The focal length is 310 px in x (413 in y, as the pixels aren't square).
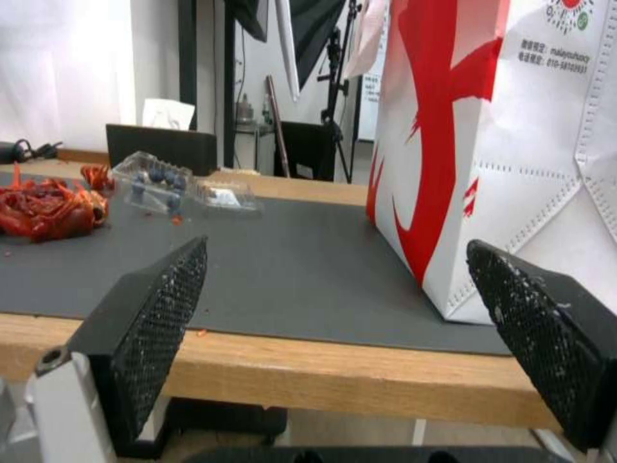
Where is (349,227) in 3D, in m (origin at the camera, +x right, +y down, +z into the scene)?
(0.062, -0.004, 0.465)

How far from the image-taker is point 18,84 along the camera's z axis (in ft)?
2.624

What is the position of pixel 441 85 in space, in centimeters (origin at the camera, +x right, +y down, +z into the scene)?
(11.1, -9.1, 25.8)

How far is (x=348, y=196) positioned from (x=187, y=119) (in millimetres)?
424

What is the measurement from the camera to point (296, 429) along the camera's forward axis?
1.216 m

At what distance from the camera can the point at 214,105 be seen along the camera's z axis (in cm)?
123.7

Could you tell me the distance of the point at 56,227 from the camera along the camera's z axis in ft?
1.084

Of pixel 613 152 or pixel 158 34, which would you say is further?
pixel 158 34

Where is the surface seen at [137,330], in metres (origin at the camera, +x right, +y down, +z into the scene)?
(-0.042, 0.018, 0.076)

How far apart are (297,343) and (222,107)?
4.221ft

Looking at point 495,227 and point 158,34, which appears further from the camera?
point 158,34

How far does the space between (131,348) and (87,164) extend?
890 millimetres

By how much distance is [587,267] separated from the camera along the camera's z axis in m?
0.243

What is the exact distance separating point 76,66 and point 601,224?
3.233 feet

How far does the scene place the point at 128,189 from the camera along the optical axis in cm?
42.1

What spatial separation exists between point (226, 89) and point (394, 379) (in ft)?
4.497

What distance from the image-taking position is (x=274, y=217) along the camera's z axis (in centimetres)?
48.6

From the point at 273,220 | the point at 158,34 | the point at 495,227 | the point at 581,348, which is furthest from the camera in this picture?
the point at 158,34

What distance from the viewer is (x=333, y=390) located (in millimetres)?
185

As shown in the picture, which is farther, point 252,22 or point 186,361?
point 252,22

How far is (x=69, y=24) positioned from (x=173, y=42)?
0.272 m

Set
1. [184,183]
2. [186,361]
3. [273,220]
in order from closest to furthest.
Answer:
[186,361], [273,220], [184,183]

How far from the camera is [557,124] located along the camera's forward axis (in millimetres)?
223
